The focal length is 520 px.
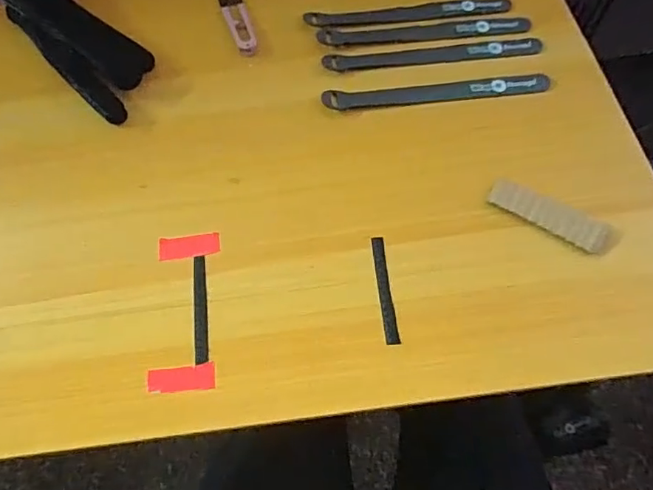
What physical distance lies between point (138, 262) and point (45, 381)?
11.4 cm

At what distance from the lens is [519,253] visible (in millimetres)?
424

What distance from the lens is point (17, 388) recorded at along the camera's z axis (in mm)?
375

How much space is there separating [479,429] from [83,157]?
16.95 inches

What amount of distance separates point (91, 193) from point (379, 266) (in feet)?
0.819

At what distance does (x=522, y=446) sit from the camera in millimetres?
471

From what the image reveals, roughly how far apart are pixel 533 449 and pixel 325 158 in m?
0.311

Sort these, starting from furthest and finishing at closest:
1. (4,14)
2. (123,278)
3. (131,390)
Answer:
(4,14) > (123,278) > (131,390)

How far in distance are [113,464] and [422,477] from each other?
1.917 feet

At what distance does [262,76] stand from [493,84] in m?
0.207

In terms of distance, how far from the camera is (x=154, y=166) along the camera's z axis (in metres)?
0.438

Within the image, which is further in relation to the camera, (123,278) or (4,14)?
(4,14)

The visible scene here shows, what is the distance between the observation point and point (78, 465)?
837 millimetres

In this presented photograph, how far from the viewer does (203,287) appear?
0.395 meters

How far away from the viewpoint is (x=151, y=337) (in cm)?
38.6

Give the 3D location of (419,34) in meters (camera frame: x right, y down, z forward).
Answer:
(0.087, -0.200, 0.501)

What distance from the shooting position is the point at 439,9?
0.513 metres

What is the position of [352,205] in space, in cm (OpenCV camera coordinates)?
(2.0, -3.3, 43.9)

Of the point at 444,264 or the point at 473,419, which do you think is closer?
the point at 444,264

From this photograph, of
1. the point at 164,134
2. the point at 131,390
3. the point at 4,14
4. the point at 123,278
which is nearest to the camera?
the point at 131,390

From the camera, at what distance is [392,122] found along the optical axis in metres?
0.456

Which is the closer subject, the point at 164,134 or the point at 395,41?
the point at 164,134

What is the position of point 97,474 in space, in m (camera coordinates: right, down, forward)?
(-0.384, 0.382, 0.835)
